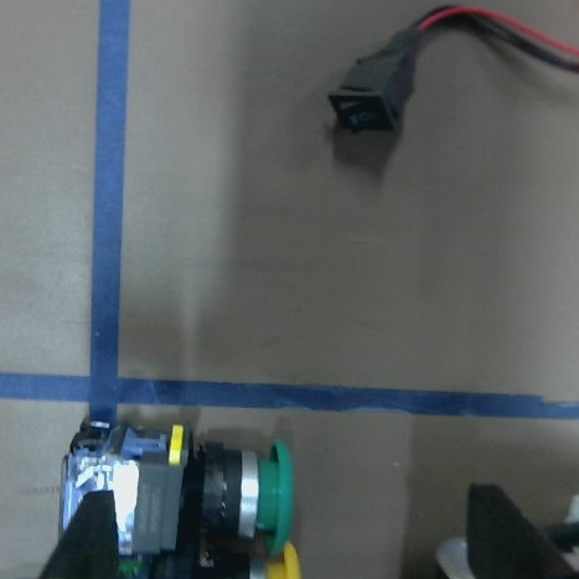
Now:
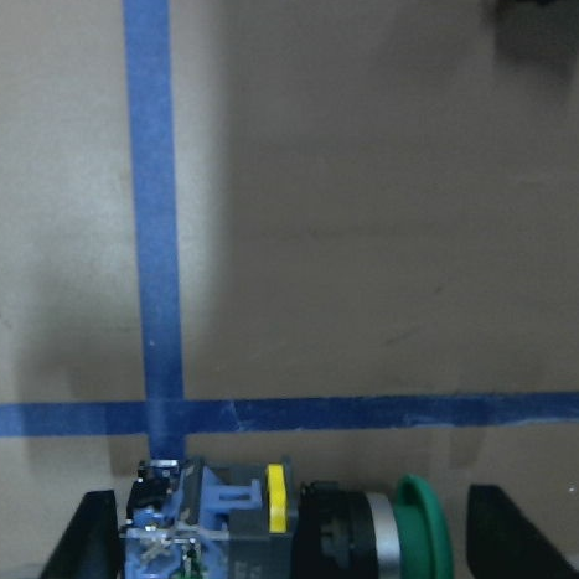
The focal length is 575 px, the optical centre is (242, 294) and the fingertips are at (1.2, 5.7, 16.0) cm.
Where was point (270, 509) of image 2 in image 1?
[170, 451]
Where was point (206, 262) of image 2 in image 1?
[139, 279]
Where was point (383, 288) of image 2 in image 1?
[261, 306]
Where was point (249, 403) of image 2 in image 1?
[164, 383]
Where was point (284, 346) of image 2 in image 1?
[190, 342]
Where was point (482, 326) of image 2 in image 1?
[329, 337]
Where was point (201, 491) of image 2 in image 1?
[124, 439]
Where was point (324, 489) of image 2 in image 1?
[212, 446]
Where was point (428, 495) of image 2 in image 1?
[282, 450]
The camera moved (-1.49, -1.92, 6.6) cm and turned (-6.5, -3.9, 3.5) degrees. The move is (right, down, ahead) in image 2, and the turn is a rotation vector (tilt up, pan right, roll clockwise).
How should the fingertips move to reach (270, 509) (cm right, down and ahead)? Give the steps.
In image 1: (170, 451)
Lens distortion: small
Corrected for the turn = (170, 451) rotated by (6.5, 3.9, -3.5) degrees = (218, 385)
Disparity in y = 385 - 509 = -124 px
Pixels from centre = 385 - 294 = 91 px
Depth = (focal length · move down - pixels from centre · move ahead) / disparity = (575 · (-1.92) - 91 · 6.6) / (-124) = (-1104 - 600.6) / (-124) = -1704.6 / (-124) = 13.7 cm
Right of the camera = (x - centre x) · depth / focal length = (270 - 242) · 13.7 / 575 = 0.7 cm
Down from the camera = (y - centre y) · depth / focal length = (509 - 294) · 13.7 / 575 = 5.1 cm
From the fingertips = (right, down, depth) - fingertips = (0.7, 5.1, 13.7) - (1.2, 5.7, 16.0) = (-0.5, -0.6, -2.3) cm
Between the fingers? yes
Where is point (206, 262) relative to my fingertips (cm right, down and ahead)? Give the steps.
In image 1: (139, 279)
Lens distortion: small
Corrected for the turn = (139, 279) rotated by (6.5, 3.9, -3.5) degrees = (176, 219)
Disparity in y = 219 - 262 = -43 px
Pixels from centre = 219 - 294 = -75 px
Depth = (focal length · move down - pixels from centre · move ahead) / disparity = (575 · (-1.92) - (-75) · 6.6) / (-43) = (-1104 - (-495)) / (-43) = -609 / (-43) = 14.2 cm
Right of the camera = (x - centre x) · depth / focal length = (206 - 242) · 14.2 / 575 = -0.9 cm
Down from the camera = (y - centre y) · depth / focal length = (262 - 294) · 14.2 / 575 = -0.8 cm
From the fingertips = (right, down, depth) - fingertips = (-0.9, -0.8, 14.2) - (1.2, 5.7, 16.0) = (-2.1, -6.5, -1.8) cm
Between the fingers? no
